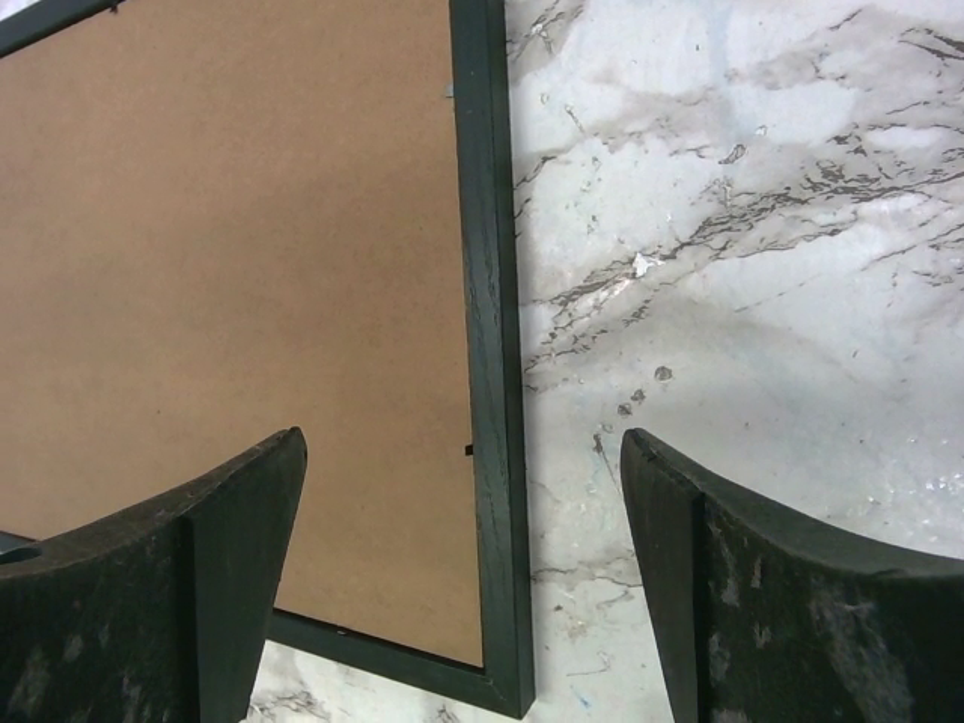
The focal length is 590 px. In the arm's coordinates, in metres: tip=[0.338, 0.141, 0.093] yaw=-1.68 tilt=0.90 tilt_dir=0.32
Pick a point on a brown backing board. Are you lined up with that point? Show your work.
Brown backing board: at (229, 202)
Where the gripper would land if it went straight down: (573, 403)
Gap right in the image ≈ -0.163 m
Gap up in the image ≈ 0.089 m
Image right, in the arm's axes = (cos(yaw), sin(yaw)) = (cos(-1.68), sin(-1.68)) = (-0.109, -0.994)
Image up, in the arm's axes = (-sin(yaw), cos(yaw)) = (0.994, -0.109)
Move = gap right · image right + gap up · image up = -0.163 · (-0.109, -0.994) + 0.089 · (0.994, -0.109) = (0.106, 0.152) m
New position = tip + move = (0.338, 0.141) + (0.106, 0.152) = (0.444, 0.293) m
Distance to move = √(0.106² + 0.152²) = 0.185 m
Lined up (within 0.02 m)? 0.185 ≥ 0.02, so no
